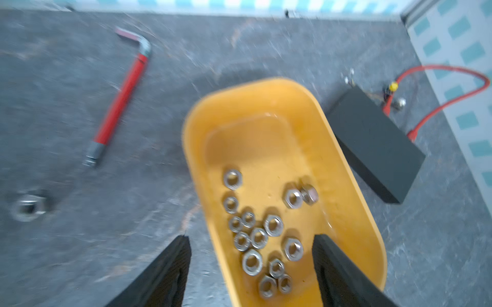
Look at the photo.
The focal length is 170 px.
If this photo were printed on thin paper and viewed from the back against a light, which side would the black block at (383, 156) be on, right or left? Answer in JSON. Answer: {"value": "left"}
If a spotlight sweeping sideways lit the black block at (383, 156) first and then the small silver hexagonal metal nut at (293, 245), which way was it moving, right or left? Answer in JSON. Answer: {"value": "left"}
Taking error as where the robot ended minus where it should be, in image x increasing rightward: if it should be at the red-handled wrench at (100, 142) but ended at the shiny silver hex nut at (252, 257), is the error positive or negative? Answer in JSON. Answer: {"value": "positive"}
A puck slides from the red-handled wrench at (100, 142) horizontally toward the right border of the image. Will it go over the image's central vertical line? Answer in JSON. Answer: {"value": "yes"}
